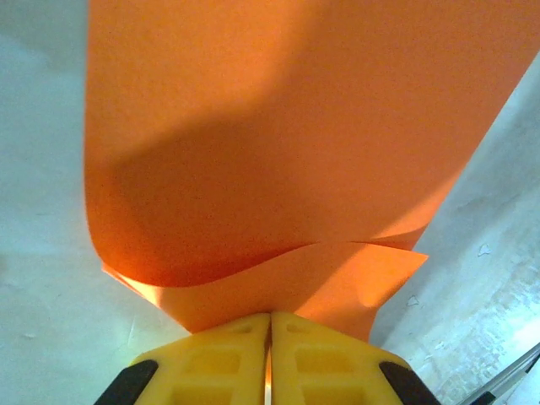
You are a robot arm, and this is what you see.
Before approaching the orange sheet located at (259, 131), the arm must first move zero inches left and two inches up.
